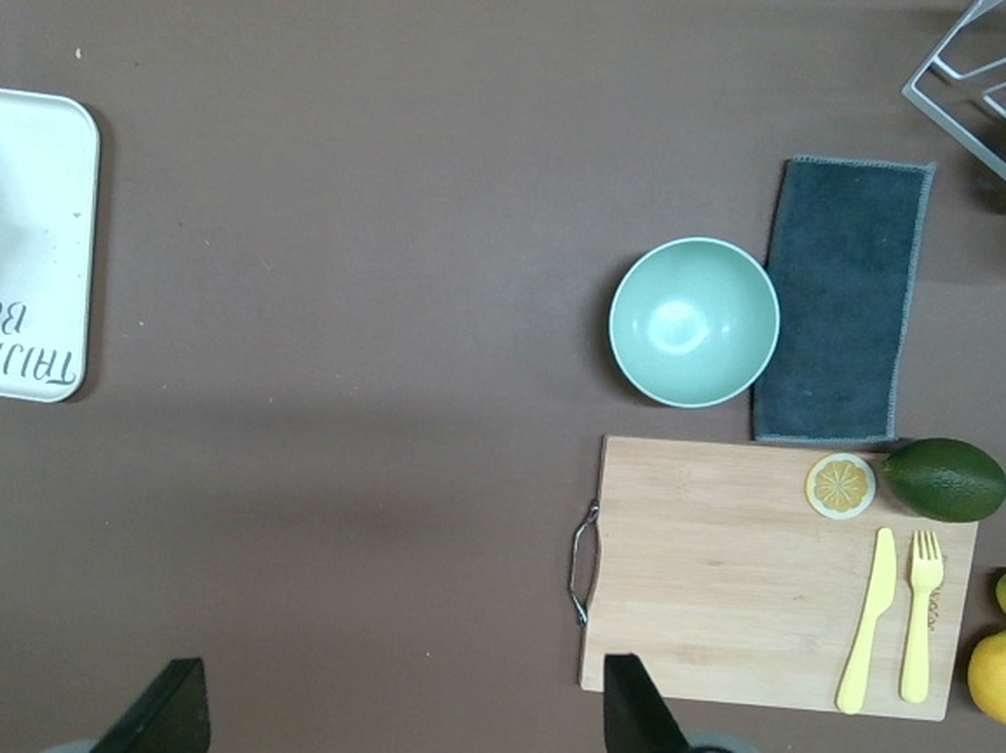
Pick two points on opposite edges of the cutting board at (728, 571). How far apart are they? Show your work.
Actual size ≈ 32.6 cm
Edge pixels: (598, 559), (964, 593)
Size in pixels = √((964 − 598)² + (593 − 559)²) = 368 px
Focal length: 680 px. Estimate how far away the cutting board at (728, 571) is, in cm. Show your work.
Depth = focal length × actual size ÷ size in pixels = 680 × 32.6 ÷ 368 = 60.2 cm
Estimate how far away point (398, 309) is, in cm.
59.3
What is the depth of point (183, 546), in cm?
63.0
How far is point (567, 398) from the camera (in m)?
0.597
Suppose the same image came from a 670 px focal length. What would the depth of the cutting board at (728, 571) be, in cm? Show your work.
Depth = focal length × actual size ÷ size in pixels = 670 × 32.6 ÷ 368 = 59.4 cm
